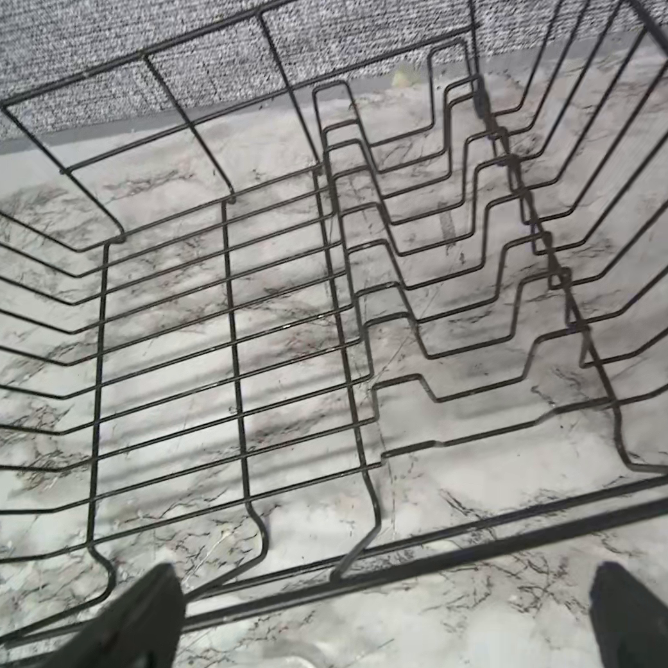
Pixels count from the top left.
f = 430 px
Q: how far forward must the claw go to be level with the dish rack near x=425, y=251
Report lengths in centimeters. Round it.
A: 26 cm
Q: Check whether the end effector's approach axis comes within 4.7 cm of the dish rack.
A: yes
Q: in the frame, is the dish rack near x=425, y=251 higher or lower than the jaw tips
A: higher
